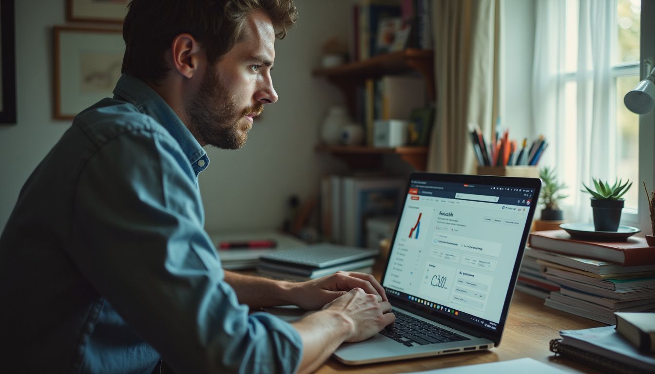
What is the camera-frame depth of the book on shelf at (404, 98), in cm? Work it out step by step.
Edge pixels: (374, 95), (426, 96)
Actual span parallel to the image plane: about 18.4 cm
Span in pixels = sqrt((426 - 374)^2 + (96 - 95)^2) = 52 px
Focal length: about 560 px
Depth = focal length * actual span / span in pixels = 560 * 18.4 / 52 = 198.2 cm
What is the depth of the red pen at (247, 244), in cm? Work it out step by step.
Edge pixels: (218, 244), (276, 244)
Actual span parallel to the image plane: about 20.3 cm
Span in pixels = 276 - 218 = 58 px
Depth = focal length * actual span / span in pixels = 560 * 20.3 / 58 = 196.0 cm
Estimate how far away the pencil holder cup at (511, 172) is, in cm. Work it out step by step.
Edge pixels: (476, 169), (539, 172)
Actual span parallel to the image plane: about 15.9 cm
Span in pixels = sqrt((539 - 476)^2 + (172 - 169)^2) = 63 px
Depth = focal length * actual span / span in pixels = 560 * 15.9 / 63 = 141.3 cm
